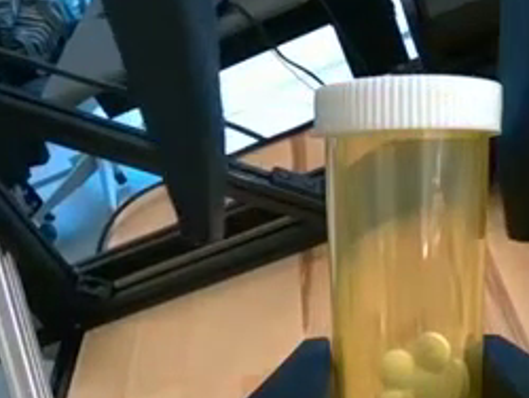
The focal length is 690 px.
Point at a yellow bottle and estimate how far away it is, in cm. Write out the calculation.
Location: (407, 128)
Opposite edges: (333, 308), (481, 308)
Apparent size = 481 - 333 = 148 px
Actual size: about 2.1 cm
Distance from the camera = focal length * actual size / apparent size = 690 * 2.1 / 148 = 9.8 cm
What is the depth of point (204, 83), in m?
0.092
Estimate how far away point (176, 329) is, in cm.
50.3
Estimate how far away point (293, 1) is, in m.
0.777
